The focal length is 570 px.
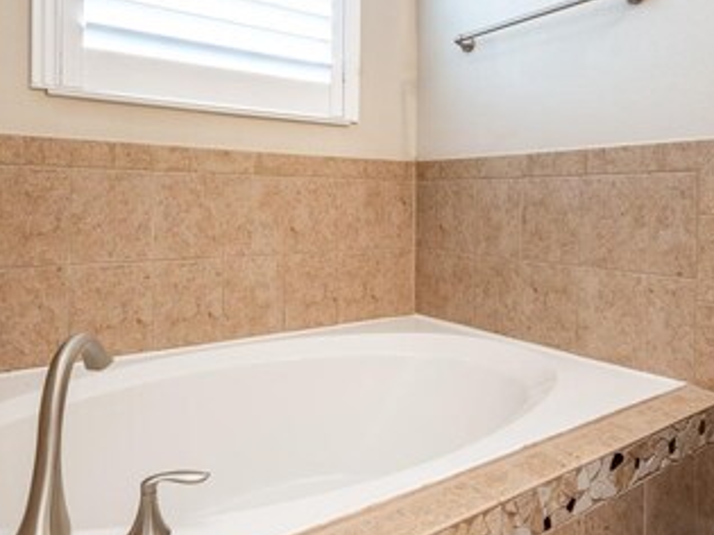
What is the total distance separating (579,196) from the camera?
1.48m

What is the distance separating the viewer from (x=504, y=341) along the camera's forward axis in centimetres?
171

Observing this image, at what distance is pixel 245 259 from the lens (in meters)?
1.68

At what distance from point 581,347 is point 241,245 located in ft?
3.23

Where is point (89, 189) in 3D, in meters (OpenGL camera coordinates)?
(-0.66, 0.20, -1.46)

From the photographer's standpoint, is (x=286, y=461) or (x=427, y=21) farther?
(x=427, y=21)

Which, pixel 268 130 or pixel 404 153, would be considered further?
pixel 404 153

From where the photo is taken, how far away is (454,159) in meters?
1.86

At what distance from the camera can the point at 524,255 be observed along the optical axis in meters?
1.65

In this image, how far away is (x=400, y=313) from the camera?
2.03 meters

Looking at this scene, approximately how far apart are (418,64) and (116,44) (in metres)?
1.01

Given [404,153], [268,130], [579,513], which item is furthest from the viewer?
[404,153]

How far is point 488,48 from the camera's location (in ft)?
5.64

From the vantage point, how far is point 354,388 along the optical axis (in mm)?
1647

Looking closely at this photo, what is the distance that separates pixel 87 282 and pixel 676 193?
4.73 ft

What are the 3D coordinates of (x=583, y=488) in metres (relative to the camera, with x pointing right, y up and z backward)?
(0.37, -0.35, -0.92)

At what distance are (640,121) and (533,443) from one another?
0.85m

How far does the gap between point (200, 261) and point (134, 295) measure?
185mm

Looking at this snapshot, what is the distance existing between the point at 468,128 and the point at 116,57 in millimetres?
1046

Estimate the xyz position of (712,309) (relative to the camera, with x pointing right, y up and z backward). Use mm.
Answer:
(796, -88, -1226)

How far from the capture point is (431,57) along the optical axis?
1926 mm

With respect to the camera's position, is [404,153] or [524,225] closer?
[524,225]

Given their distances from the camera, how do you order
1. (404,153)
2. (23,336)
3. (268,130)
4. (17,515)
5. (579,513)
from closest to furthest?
1. (579,513)
2. (17,515)
3. (23,336)
4. (268,130)
5. (404,153)
